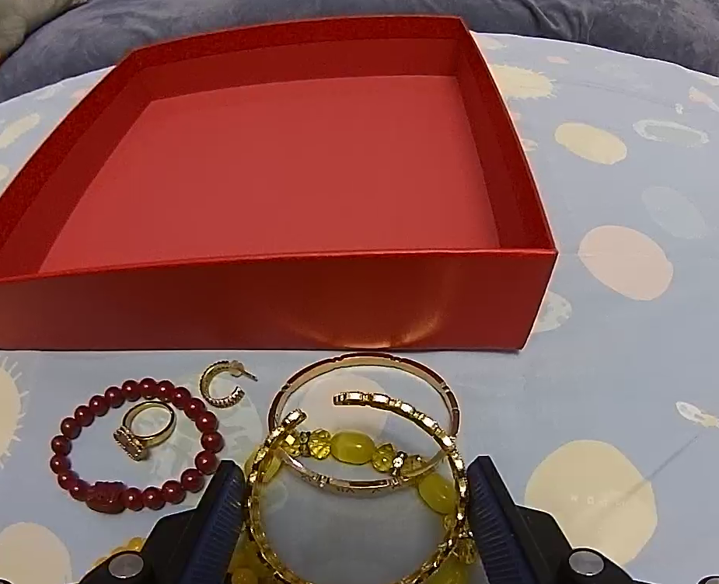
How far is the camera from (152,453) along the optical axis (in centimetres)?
15.1

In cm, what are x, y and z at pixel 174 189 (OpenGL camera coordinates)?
(-10.1, 5.9, -25.0)

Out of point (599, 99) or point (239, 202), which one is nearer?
point (239, 202)

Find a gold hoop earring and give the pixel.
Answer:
(222,381)

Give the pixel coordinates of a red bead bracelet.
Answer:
(135, 443)

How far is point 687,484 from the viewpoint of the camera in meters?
0.13

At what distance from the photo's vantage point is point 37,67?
0.77 meters

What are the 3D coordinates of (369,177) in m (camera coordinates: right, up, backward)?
(0.005, 0.058, -0.241)

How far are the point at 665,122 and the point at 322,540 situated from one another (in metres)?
0.35

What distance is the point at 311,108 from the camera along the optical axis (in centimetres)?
29.7

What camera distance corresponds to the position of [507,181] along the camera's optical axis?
186 millimetres

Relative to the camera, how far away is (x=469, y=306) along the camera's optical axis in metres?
0.15

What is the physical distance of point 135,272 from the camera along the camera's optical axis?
0.466 feet

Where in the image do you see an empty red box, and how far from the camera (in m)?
(275, 179), 0.247 m

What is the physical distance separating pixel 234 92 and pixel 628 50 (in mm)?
764

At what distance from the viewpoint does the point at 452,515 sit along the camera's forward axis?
0.13 meters

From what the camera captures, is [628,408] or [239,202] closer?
[628,408]

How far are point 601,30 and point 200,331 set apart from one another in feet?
2.88

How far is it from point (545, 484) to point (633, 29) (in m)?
0.91

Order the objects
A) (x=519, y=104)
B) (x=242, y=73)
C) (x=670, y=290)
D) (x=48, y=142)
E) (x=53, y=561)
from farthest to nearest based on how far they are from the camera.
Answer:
(x=242, y=73) > (x=519, y=104) > (x=48, y=142) > (x=670, y=290) > (x=53, y=561)

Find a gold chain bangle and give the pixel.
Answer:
(353, 529)
